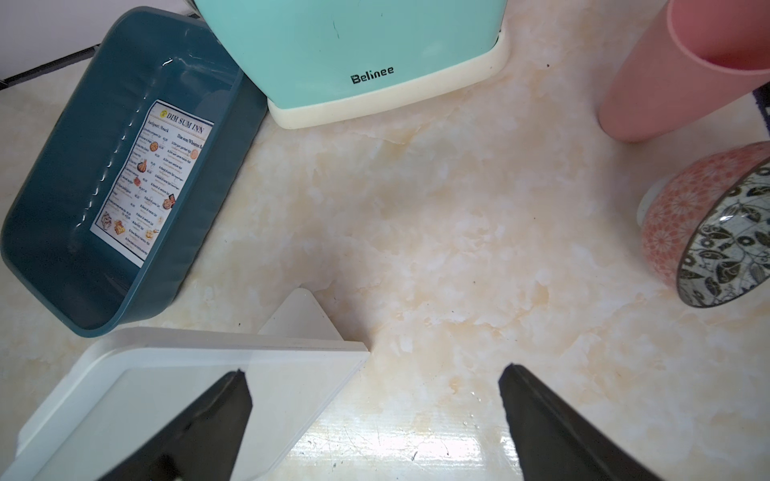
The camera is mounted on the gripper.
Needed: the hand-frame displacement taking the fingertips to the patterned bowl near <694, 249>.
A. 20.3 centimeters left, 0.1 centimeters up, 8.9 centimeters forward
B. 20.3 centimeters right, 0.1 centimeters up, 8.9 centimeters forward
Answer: B.
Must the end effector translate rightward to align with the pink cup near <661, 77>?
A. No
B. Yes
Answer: B.
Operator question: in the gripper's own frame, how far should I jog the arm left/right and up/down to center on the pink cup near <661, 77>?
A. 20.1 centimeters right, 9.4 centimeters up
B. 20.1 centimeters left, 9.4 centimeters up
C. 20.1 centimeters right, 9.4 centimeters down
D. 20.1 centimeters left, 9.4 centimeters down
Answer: A.
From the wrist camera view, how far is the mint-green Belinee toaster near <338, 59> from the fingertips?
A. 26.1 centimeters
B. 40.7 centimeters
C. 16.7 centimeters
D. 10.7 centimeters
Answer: A.
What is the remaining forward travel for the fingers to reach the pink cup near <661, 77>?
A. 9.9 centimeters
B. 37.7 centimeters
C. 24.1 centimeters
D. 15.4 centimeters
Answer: D.
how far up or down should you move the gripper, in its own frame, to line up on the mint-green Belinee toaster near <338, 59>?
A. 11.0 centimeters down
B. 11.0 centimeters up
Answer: B.
